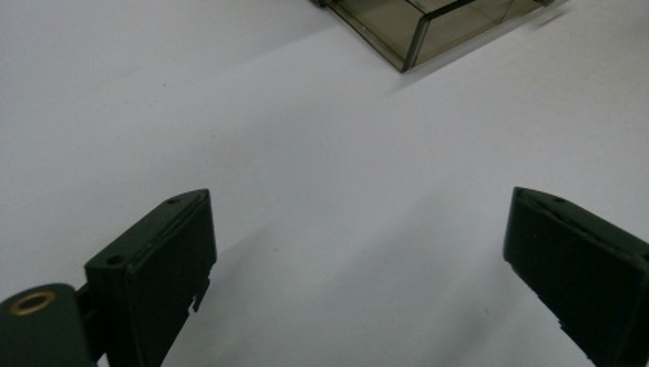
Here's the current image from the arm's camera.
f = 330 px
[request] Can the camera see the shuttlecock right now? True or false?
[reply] false
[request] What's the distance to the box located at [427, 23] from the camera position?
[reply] 14.5 cm, roughly.
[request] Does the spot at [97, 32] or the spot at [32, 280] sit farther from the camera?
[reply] The spot at [97, 32], by depth.
